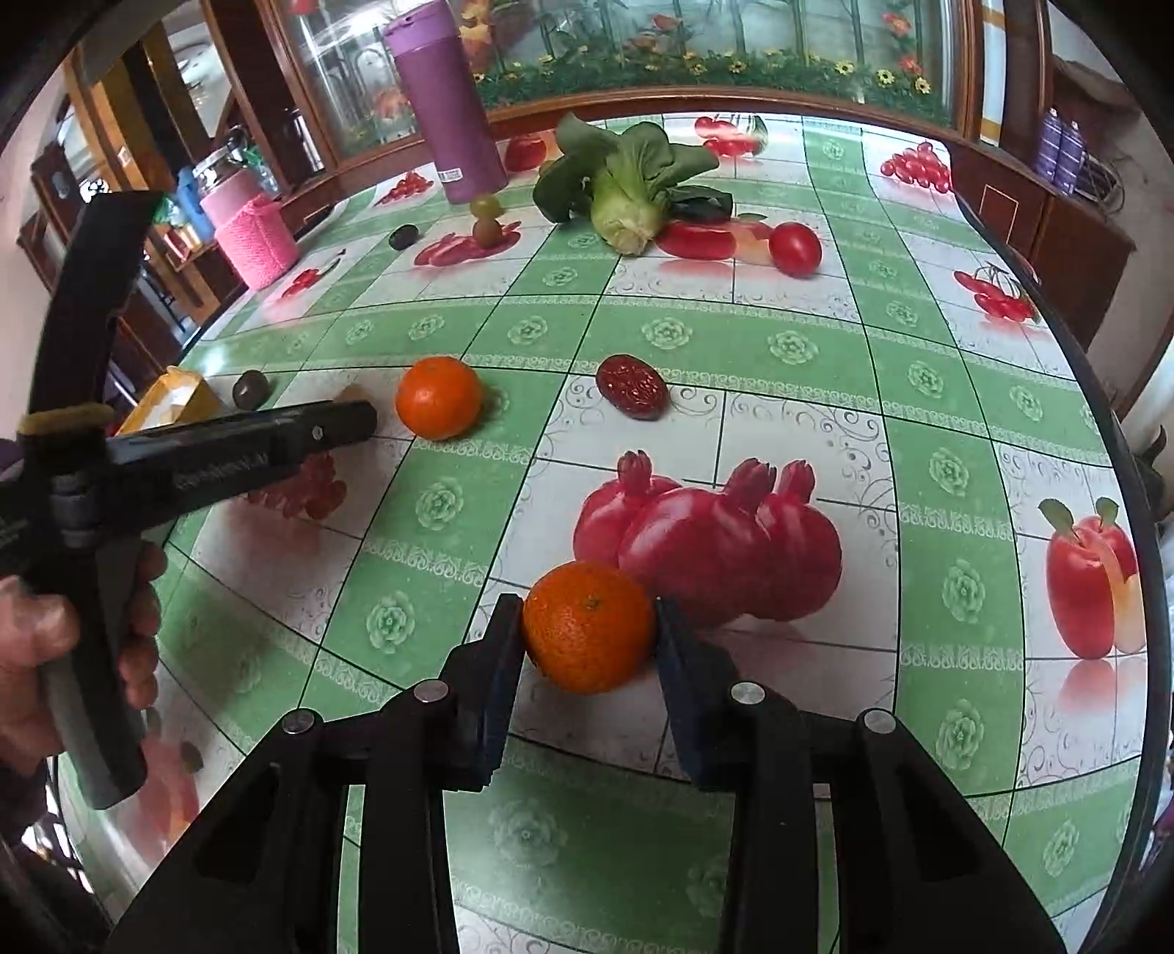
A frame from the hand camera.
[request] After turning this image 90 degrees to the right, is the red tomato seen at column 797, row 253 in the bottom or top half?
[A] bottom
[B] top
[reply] A
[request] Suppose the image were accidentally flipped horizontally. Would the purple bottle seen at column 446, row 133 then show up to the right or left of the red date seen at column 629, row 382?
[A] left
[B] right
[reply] B
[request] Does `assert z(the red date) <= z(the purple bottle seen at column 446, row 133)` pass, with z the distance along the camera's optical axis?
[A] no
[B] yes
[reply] B
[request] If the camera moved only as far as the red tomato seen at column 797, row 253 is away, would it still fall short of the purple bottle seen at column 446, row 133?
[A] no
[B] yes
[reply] B
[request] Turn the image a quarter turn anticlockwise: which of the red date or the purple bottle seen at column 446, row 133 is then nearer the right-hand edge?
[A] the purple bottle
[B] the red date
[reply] B
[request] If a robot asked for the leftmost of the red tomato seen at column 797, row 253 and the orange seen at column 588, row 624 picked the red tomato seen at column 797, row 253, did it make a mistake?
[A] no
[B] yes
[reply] B
